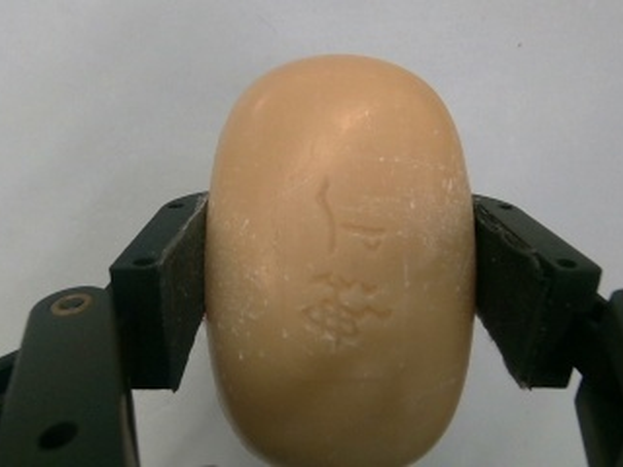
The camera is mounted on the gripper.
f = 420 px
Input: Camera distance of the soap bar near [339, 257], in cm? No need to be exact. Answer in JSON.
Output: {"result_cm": 8}
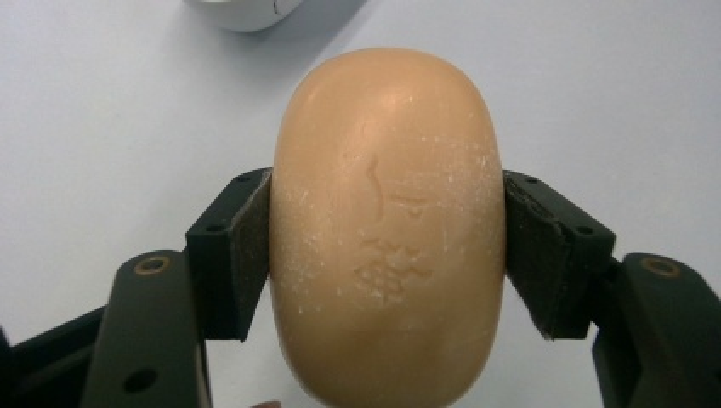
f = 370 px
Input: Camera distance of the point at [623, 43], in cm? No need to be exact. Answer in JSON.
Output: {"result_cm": 22}
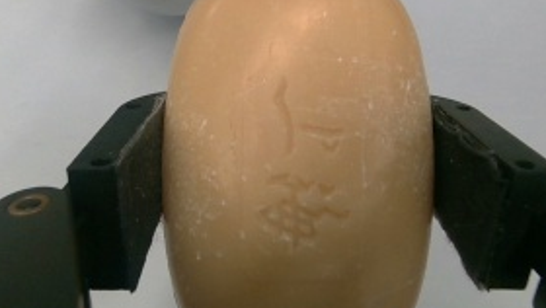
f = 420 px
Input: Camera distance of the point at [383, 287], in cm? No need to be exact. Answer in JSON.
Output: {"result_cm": 8}
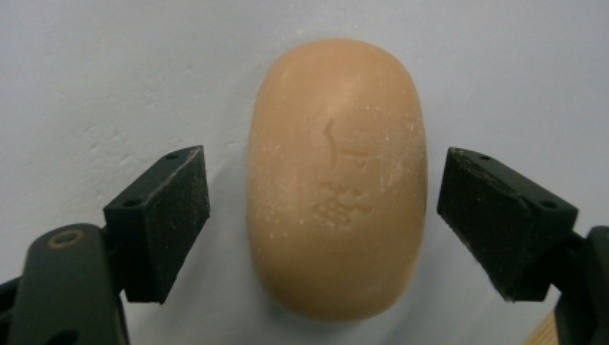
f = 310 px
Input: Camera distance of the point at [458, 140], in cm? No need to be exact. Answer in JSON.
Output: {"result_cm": 12}
